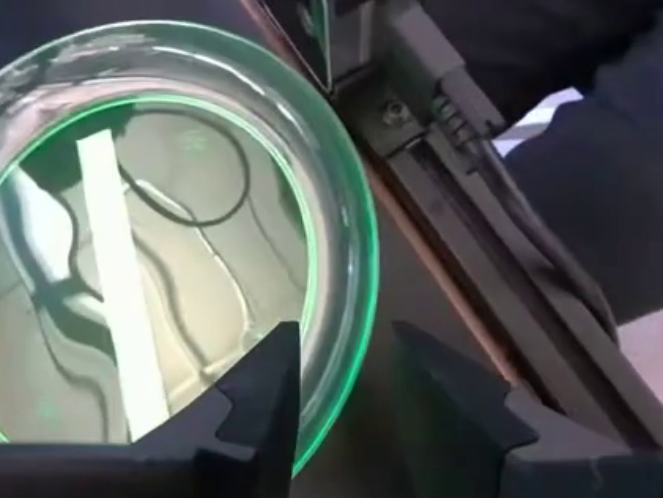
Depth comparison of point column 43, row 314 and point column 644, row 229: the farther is point column 644, row 229.
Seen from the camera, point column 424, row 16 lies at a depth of 0.11 m.
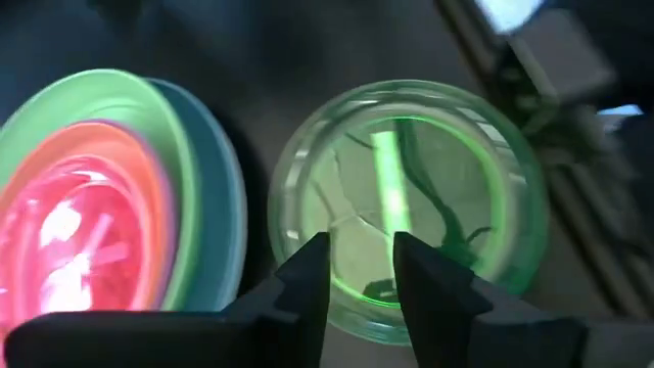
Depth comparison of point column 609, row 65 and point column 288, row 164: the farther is point column 288, row 164.
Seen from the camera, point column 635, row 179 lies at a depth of 0.16 m.
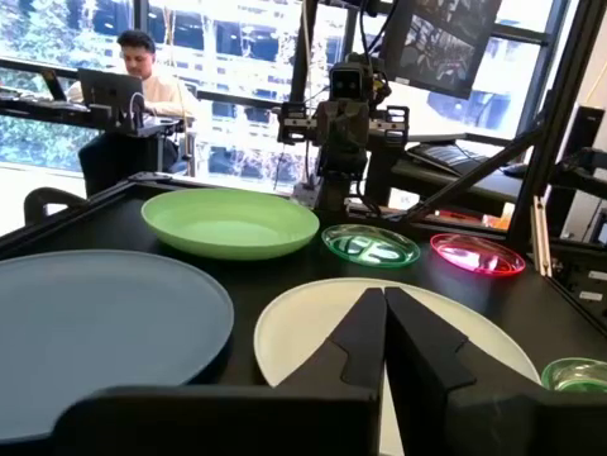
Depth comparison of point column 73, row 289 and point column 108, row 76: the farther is point column 108, row 76.
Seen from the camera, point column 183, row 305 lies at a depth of 0.44 m.
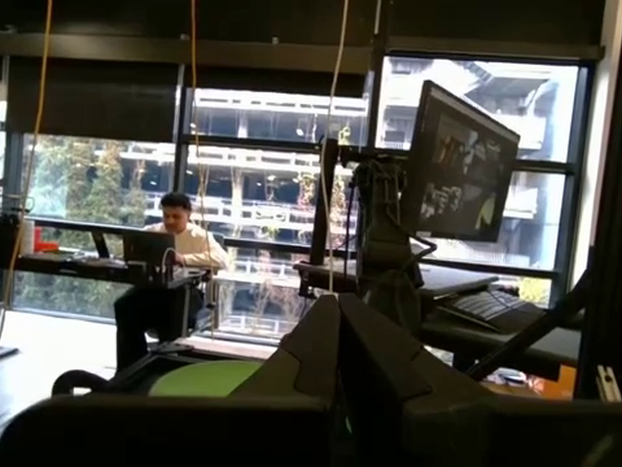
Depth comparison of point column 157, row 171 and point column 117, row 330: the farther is point column 157, row 171.
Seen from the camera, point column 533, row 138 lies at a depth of 3.24 m.
